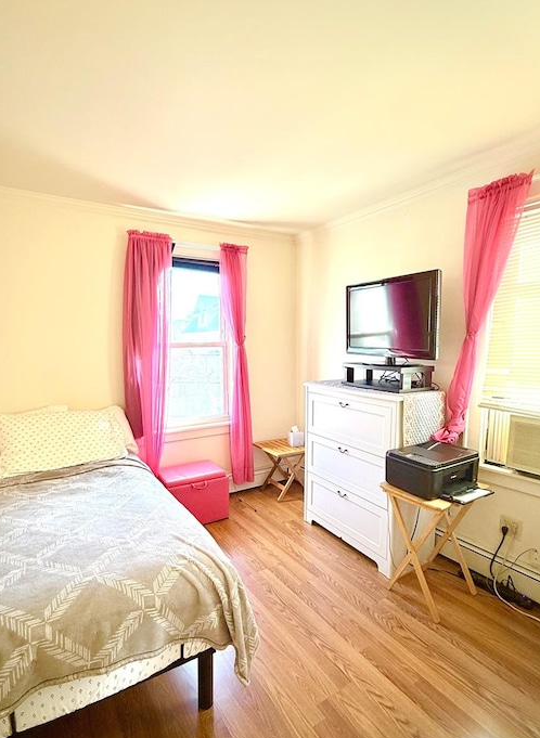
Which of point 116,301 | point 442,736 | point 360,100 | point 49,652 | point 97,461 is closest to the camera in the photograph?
point 49,652

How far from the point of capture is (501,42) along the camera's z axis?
4.33ft

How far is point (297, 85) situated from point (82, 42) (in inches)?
30.6

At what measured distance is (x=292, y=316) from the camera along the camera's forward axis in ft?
11.9

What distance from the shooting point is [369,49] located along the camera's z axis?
1.31 meters

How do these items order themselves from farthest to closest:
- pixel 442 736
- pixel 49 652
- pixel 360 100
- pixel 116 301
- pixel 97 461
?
pixel 116 301, pixel 97 461, pixel 360 100, pixel 442 736, pixel 49 652

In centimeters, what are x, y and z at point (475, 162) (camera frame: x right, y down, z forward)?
(118, -118, 216)

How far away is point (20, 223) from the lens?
2.39 metres

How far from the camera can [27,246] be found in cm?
241

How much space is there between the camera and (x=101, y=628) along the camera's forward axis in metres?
1.04

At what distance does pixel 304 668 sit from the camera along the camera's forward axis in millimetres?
1513

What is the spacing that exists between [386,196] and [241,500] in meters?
2.75

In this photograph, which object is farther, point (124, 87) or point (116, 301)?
point (116, 301)

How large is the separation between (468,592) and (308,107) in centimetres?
265

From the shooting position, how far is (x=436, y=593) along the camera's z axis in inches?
78.9

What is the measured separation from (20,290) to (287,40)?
2.19 meters

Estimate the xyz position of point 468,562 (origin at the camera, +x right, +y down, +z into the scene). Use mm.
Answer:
(1246, 1232, 2220)

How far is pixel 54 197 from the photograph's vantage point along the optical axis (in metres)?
2.48

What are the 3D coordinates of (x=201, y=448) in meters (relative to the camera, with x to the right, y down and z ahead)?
(-0.64, 0.73, 3.16)

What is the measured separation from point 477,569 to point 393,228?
2358 mm

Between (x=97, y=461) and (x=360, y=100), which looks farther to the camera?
(x=97, y=461)

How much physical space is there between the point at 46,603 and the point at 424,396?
2080mm

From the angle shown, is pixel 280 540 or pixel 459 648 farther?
pixel 280 540
